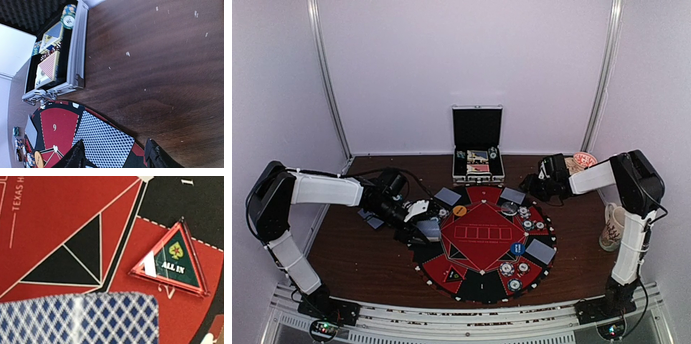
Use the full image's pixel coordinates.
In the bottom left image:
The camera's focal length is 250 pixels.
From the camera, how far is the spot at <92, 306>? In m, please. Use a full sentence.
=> Relative to the camera, the spot at <92, 306> sits at a depth of 0.066 metres.
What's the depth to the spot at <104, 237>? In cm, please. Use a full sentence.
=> The distance from the camera to the spot at <104, 237> is 18.9 centimetres.
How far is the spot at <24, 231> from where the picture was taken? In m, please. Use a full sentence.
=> From the lens, the spot at <24, 231> is about 0.176 metres away.
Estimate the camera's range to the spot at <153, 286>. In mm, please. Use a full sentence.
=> The spot at <153, 286> is at a depth of 186 millimetres.
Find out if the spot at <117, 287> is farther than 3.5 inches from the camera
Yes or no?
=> Yes.
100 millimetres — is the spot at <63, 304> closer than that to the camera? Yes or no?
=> Yes.
